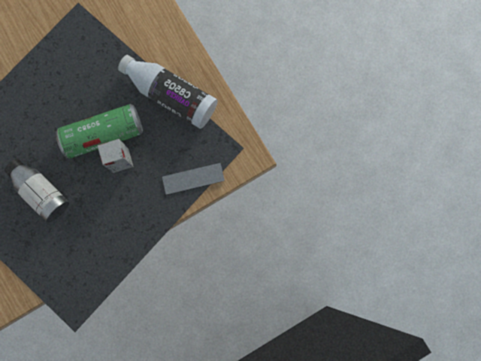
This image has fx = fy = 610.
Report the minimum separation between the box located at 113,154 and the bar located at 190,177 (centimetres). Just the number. 5
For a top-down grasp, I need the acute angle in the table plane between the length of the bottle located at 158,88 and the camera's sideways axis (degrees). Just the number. 32
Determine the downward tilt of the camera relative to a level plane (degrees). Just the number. 81
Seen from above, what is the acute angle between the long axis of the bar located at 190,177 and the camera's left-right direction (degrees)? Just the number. 13
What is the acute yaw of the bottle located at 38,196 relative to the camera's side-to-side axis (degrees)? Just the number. 44
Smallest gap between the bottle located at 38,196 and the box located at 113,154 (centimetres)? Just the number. 8
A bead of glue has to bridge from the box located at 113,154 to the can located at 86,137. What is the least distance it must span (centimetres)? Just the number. 1
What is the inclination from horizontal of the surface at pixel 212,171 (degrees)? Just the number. 0
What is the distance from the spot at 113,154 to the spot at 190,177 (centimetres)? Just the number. 14
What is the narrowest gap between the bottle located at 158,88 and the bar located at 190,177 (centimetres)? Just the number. 6
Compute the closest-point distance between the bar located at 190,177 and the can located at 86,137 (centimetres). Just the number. 8
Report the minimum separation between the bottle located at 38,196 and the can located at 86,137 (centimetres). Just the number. 5
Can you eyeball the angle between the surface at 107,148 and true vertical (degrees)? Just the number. 90
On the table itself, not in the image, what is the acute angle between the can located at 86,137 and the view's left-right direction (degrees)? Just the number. 19
